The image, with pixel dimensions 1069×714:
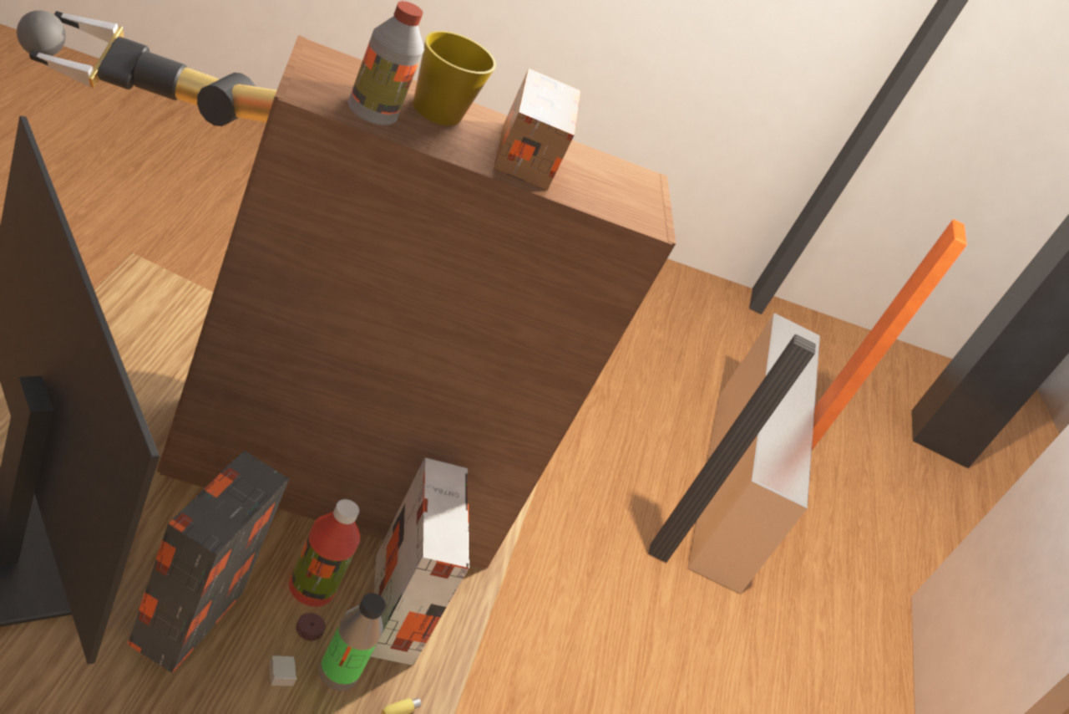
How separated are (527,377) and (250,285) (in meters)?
0.369

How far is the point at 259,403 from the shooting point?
1667 millimetres

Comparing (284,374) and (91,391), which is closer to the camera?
(91,391)

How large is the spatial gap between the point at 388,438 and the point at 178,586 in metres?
0.366

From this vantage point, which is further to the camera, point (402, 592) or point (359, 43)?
point (359, 43)

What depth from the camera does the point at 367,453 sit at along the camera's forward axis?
172.0 cm

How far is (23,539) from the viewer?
157.5cm

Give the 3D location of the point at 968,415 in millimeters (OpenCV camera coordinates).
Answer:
(1423, 193, 4126)

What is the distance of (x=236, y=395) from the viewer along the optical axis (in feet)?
5.445

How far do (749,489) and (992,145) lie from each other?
1.801 metres

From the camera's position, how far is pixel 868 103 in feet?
13.484

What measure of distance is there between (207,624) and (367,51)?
0.726m

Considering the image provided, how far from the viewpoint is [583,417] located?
11.868ft

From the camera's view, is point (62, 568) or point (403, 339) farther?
point (403, 339)

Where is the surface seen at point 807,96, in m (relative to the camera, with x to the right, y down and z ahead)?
(0.888, -0.847, 4.094)

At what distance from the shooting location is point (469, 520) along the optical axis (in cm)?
179.7

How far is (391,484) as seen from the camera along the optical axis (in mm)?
1756
